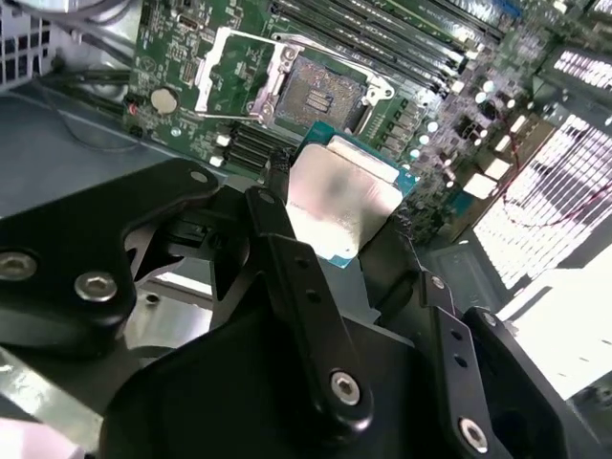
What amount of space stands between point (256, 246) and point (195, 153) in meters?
0.26

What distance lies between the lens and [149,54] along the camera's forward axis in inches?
11.26

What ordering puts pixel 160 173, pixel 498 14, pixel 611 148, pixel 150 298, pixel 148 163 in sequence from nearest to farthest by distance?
pixel 160 173 < pixel 611 148 < pixel 498 14 < pixel 148 163 < pixel 150 298

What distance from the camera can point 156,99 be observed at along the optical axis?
0.30 meters

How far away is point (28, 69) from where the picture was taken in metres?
0.27

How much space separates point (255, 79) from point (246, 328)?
0.856 feet

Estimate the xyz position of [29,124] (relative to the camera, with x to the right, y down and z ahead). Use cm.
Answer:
(-20.3, -7.6, 27.6)

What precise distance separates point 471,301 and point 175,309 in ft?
0.94

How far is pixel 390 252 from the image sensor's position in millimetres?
139

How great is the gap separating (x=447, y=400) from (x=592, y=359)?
59.9 cm

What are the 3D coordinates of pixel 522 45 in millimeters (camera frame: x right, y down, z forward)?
(161, -134, 276)

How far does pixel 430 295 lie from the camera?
11.0cm

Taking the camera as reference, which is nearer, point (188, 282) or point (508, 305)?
point (188, 282)

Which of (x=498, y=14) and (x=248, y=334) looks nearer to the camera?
(x=248, y=334)

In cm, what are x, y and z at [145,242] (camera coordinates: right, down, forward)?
(-3.7, 0.3, 8.8)

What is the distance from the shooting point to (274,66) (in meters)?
0.28

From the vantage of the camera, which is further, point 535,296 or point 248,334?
point 535,296

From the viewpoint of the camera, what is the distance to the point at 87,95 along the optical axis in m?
0.32

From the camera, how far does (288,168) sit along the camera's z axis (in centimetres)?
13.5

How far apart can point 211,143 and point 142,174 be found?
24.4 cm

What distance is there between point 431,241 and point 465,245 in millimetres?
51

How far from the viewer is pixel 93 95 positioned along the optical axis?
12.55 inches

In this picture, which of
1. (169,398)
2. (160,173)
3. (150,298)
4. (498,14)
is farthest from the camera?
(150,298)
